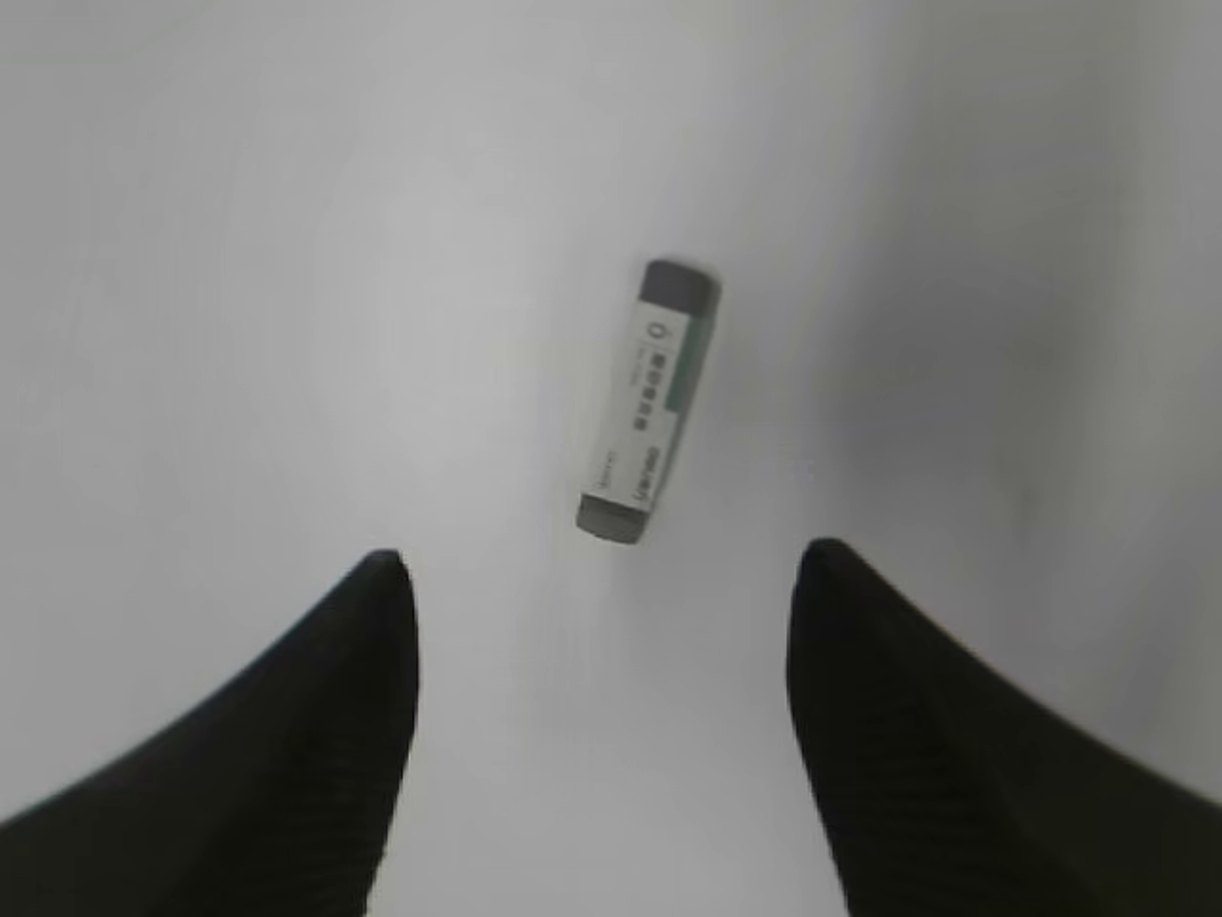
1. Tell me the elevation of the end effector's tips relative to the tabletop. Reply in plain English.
The fingertips are 9.2 cm off the tabletop.
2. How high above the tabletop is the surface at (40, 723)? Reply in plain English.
Relative to the tabletop, the height of the surface at (40, 723) is 0.0 cm.
